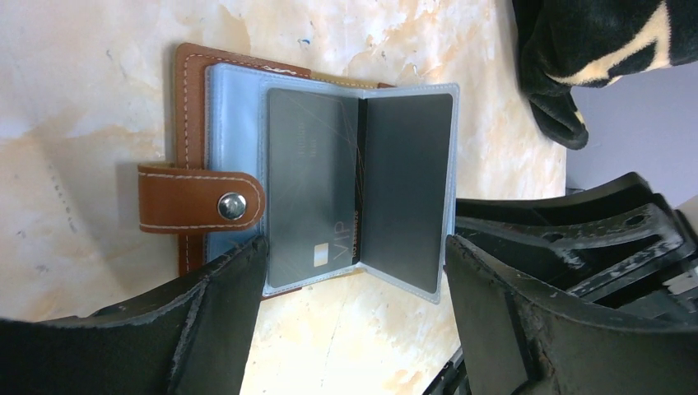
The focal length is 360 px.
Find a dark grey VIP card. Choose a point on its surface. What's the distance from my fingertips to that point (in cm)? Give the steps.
Where the fingertips would meet: at (354, 243), depth ≈ 14.9 cm
Dark grey VIP card: at (314, 119), depth ≈ 15.8 cm
Ahead = object depth - fingertip depth = 15.8 - 14.9 = 0.9 cm
Right of the fingertips ≈ -1.8 cm
Down from the fingertips ≈ -5.4 cm
Distance = √(ahead² + right² + down²) = √(0.9² + (-1.8)² + (-5.4)²) = 5.8 cm
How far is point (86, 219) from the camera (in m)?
0.113
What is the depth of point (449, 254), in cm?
13.9
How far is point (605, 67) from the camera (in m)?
0.285
